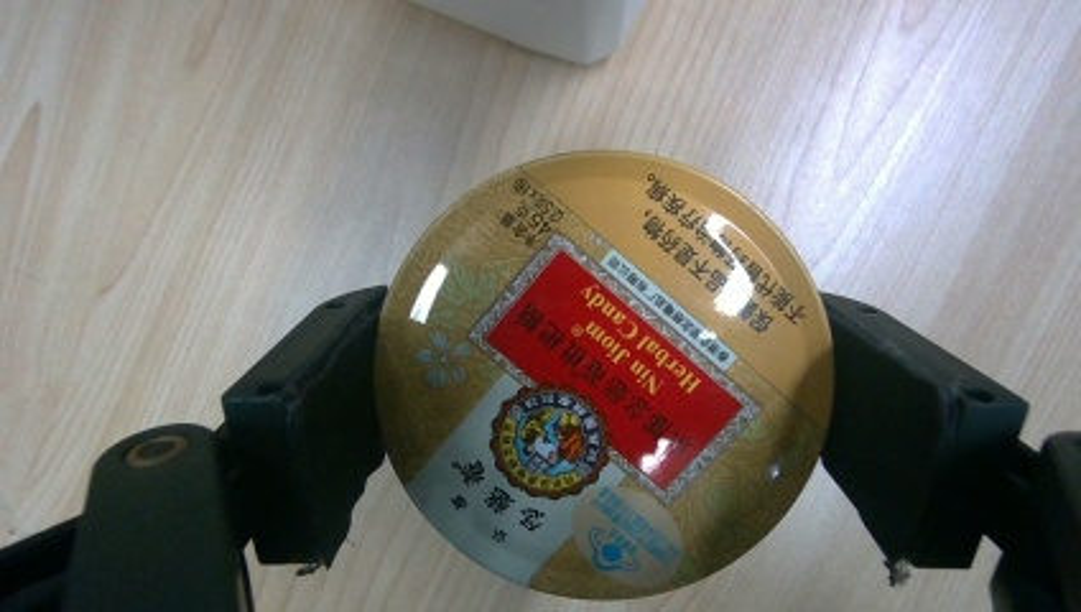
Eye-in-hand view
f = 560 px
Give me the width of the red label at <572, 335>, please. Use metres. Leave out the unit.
0.014

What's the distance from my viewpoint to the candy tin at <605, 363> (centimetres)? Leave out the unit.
8.0

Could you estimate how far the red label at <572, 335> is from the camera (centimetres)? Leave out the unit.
8.0

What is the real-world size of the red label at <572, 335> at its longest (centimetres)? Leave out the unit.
3.5

